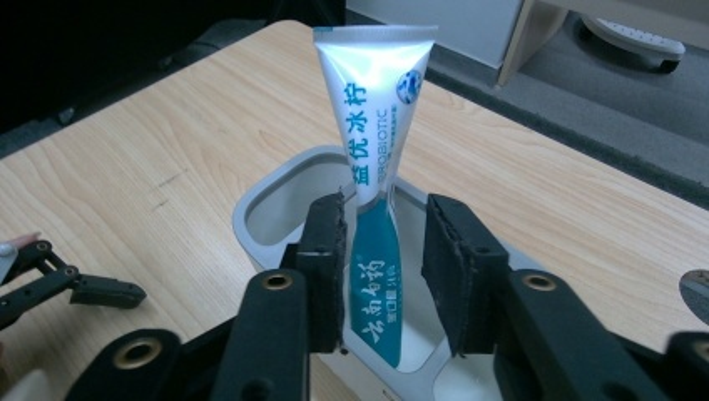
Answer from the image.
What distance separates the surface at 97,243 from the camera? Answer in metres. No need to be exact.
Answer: That's 0.29 metres.
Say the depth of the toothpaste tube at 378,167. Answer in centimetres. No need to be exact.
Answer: That's 13 centimetres.
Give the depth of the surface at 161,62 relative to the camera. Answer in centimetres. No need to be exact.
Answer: Somewhere near 144 centimetres.
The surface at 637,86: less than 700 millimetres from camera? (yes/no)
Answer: No
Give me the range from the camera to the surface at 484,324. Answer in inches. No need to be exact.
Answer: Its depth is about 3 inches.
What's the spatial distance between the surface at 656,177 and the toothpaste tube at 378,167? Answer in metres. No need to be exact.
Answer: roughly 1.34 metres
